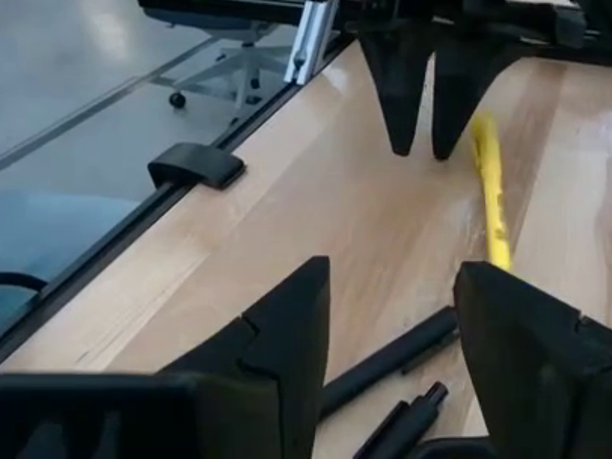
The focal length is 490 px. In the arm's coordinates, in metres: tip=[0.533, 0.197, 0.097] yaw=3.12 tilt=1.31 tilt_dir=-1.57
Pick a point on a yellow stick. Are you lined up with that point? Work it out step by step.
Yellow stick: at (486, 132)
Going straight down, the gripper lands: below the image
Offset right in the image ≈ 0.073 m
Offset up in the image ≈ 0.192 m
Image right, in the arm's axes = (cos(yaw), sin(yaw)) = (cos(3.12), sin(3.12)) = (-1.000, 0.022)
Image up, in the arm's axes = (-sin(yaw), cos(yaw)) = (-0.022, -1.000)
Move = offset right · image right + offset up · image up = 0.073 · (-1.000, 0.022) + 0.192 · (-0.022, -1.000) = (-0.077, -0.190) m
New position = tip + move = (0.533, 0.197) + (-0.077, -0.190) = (0.456, 0.007) m
Length of the move = √((-0.077)² + (-0.190)²) = 0.205 m
Lined up (within 0.02 m)? 0.205 ≥ 0.02, so no
